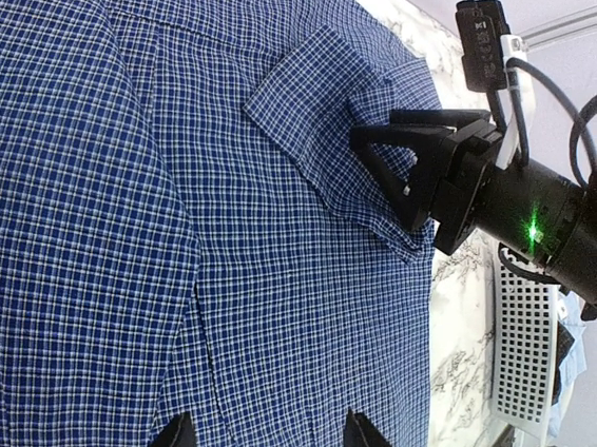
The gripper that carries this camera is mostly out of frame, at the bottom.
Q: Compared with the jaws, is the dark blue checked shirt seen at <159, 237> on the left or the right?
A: left
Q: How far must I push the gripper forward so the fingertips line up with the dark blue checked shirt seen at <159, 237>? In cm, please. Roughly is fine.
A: 10 centimeters
